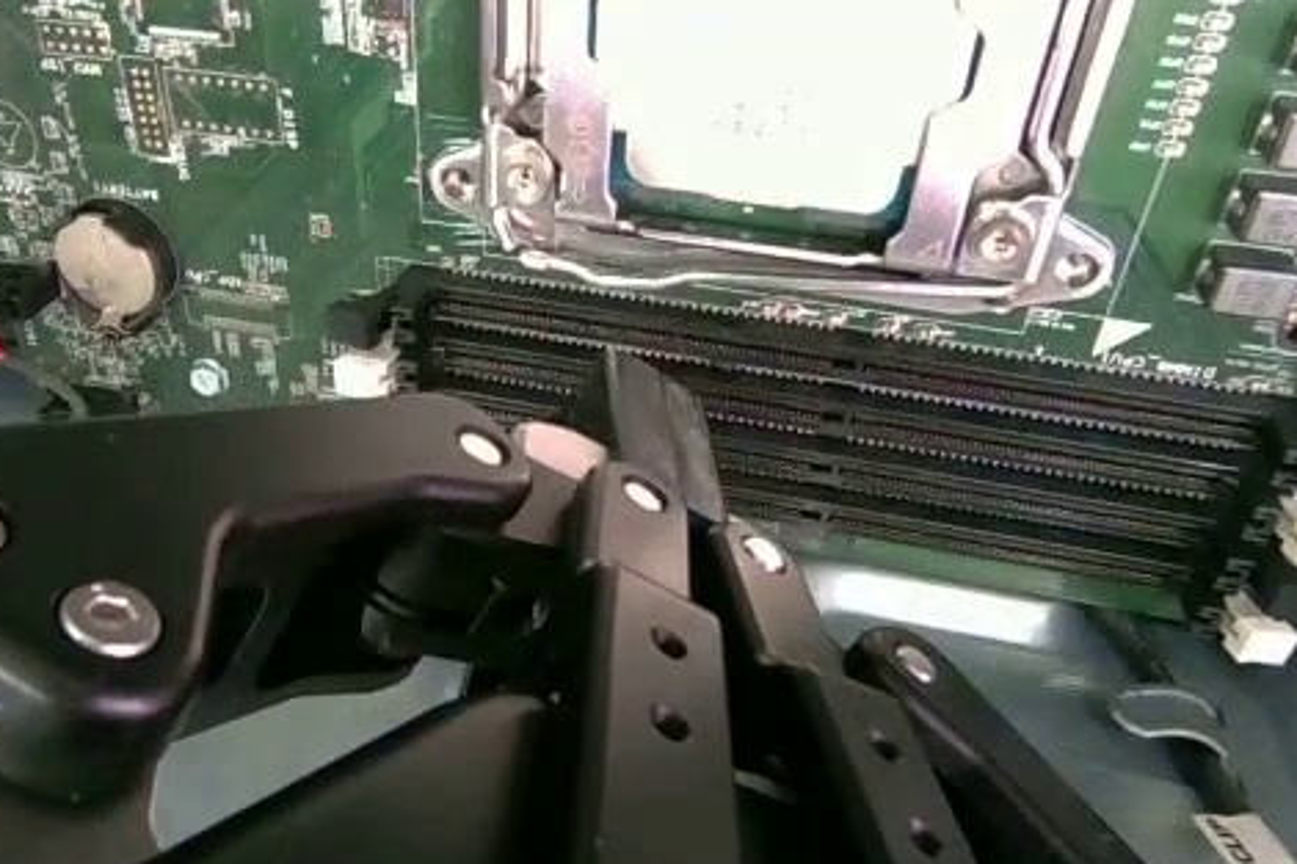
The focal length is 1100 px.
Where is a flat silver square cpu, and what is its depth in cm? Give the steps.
Position in the image: (776, 45)
Edges: (606, 17), (964, 49)
Span in pixels = sqrt((964 - 606)^2 + (49 - 17)^2) = 359 px
Actual span ≈ 4.7 cm
Depth = focal length * actual span / span in pixels = 1100 * 4.7 / 359 = 14.4 cm
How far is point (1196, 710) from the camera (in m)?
0.177
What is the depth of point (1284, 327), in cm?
15.7
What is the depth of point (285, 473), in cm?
9.6
